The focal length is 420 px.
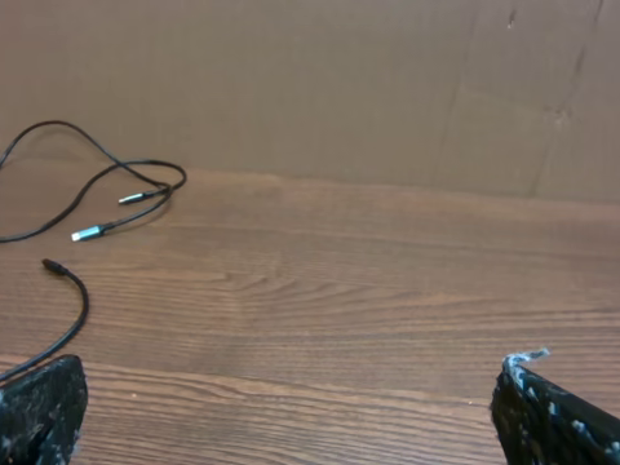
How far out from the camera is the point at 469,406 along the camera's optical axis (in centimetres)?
29.3

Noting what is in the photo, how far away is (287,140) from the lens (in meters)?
0.60

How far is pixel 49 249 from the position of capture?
41.4 cm

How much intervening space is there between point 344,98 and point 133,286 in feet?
1.20

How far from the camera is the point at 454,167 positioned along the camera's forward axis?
60.9cm

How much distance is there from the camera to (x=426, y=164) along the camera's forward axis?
61.0 centimetres

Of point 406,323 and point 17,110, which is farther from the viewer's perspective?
point 17,110

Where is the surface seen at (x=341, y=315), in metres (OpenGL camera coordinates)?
(0.027, -0.072, -0.365)

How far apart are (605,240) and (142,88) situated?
0.63 m

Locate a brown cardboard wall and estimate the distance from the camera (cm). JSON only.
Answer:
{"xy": [399, 89], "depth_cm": 56.1}

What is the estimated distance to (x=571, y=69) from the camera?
1.778 ft

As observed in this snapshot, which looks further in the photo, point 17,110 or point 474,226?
point 17,110

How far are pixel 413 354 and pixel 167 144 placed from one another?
0.46 metres

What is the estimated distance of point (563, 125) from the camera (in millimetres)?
576

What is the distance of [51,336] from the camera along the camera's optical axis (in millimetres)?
317

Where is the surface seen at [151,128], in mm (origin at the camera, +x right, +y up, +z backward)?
(-230, 151, -600)

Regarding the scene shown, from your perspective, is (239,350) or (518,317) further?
(518,317)

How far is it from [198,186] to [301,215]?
0.16 m
